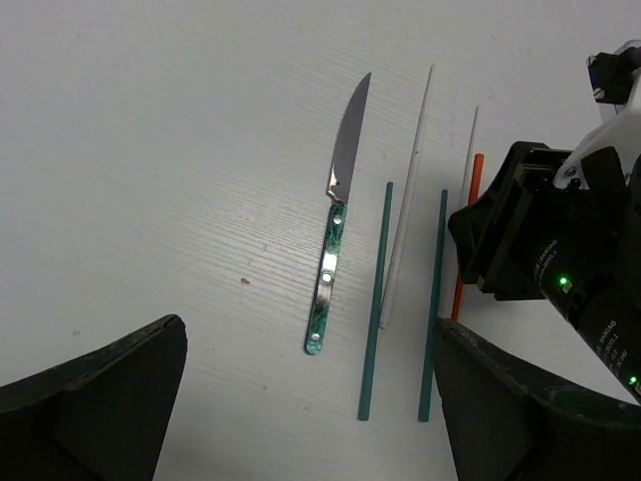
Are my finger tips less than 20 cm off from the teal-handled knife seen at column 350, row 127?
A: Yes
B: No
B
The mottled teal riveted handle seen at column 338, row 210: still ahead of the fingertips after they advance 40 cm in the direction they face?
A: Yes
B: No
B
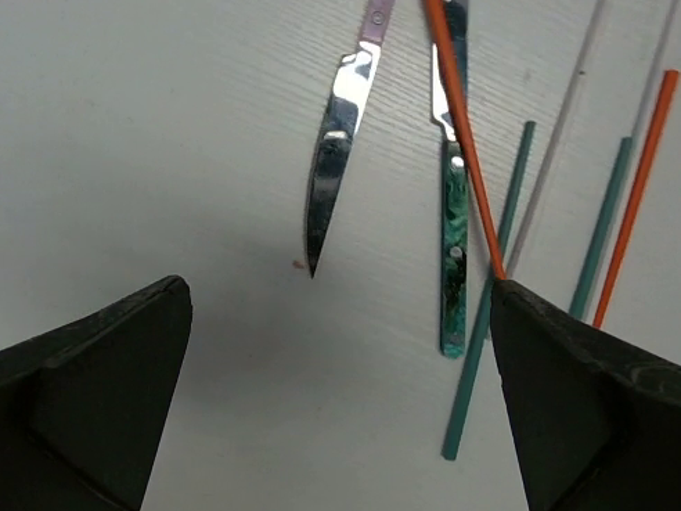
Are my finger tips less than 20 cm off from the table knife seen at column 357, row 68?
A: Yes
B: No
A
The teal handle seen at column 456, row 197: still ahead of the fingertips after they advance 20 cm in the direction they face?
A: Yes
B: No
B
